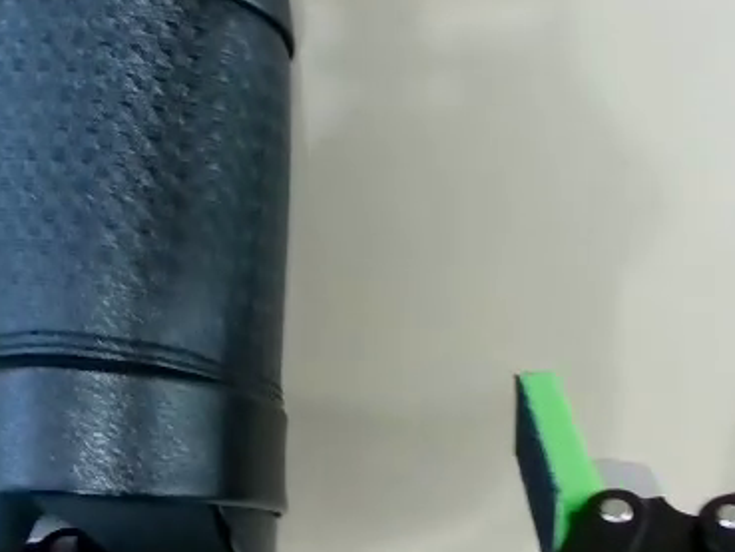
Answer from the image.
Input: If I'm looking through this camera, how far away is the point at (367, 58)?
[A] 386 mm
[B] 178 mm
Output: [B]
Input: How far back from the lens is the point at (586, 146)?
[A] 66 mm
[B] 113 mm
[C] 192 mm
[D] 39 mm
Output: [C]
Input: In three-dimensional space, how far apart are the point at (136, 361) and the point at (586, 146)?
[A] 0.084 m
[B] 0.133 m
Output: [B]
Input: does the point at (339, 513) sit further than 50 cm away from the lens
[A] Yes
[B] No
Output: [B]
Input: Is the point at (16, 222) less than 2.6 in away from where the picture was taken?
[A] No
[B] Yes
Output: [A]
